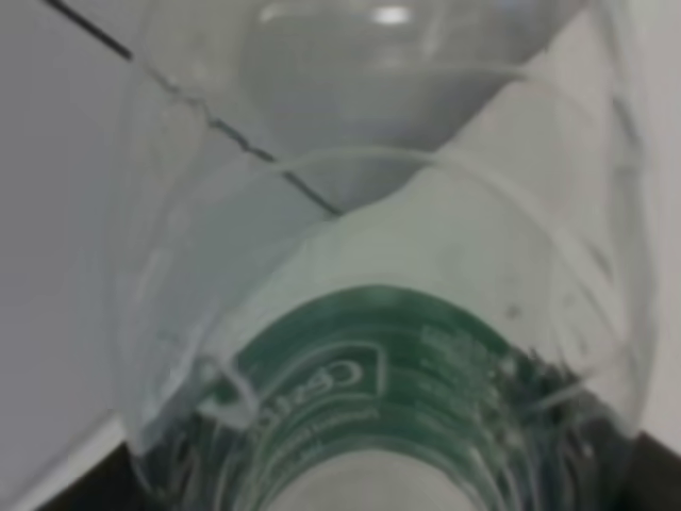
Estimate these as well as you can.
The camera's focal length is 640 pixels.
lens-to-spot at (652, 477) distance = 8.0 cm.
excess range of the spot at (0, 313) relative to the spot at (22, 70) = 4.5 cm.
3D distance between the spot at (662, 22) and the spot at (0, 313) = 33.8 cm.
